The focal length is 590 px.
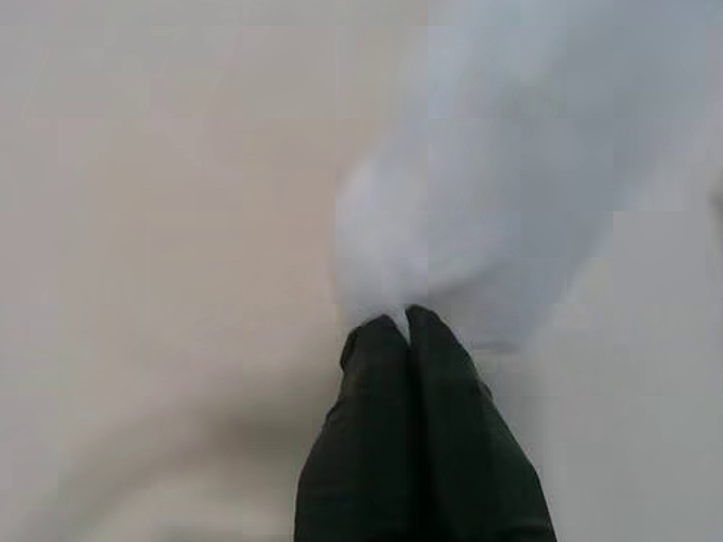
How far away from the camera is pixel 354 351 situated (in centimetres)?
8.9

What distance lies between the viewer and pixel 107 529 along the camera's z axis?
132 millimetres

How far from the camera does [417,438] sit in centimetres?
7.0

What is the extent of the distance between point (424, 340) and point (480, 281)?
26 mm

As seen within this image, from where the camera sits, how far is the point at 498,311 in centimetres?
10.7

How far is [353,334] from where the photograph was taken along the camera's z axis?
94mm

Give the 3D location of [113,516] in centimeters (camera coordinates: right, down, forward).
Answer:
(-5.7, 5.6, 13.2)

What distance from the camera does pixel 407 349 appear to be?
86 millimetres

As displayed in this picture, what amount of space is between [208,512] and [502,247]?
0.085 metres

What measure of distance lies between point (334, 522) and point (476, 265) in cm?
5.6

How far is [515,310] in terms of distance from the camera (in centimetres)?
10.8

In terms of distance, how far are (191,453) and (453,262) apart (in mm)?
76

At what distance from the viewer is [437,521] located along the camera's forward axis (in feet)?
0.203

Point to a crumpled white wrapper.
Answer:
(524, 152)

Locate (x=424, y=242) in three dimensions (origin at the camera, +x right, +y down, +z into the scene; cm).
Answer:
(1.1, -0.5, 10.5)
